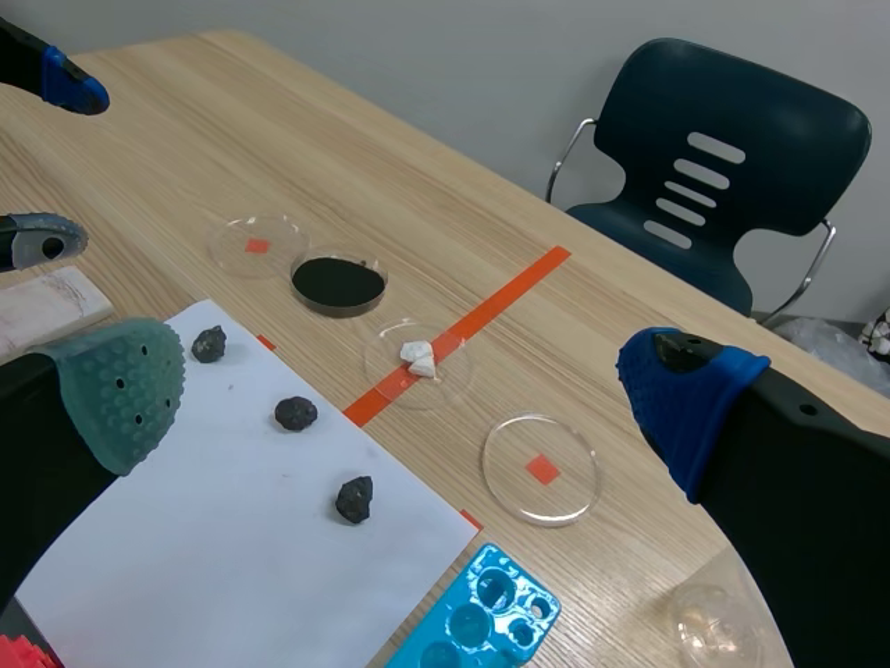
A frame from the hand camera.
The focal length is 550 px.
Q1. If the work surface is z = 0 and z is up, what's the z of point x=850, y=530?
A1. 295 millimetres.

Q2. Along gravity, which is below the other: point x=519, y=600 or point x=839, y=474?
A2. Point x=519, y=600.

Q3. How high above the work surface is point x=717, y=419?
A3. 285 millimetres.

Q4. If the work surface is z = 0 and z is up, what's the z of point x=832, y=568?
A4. 288 millimetres.

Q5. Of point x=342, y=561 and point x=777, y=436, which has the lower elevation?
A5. Point x=342, y=561.

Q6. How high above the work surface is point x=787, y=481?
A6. 290 millimetres.

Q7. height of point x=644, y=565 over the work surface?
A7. 0 millimetres.

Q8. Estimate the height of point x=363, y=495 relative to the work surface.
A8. 17 millimetres.

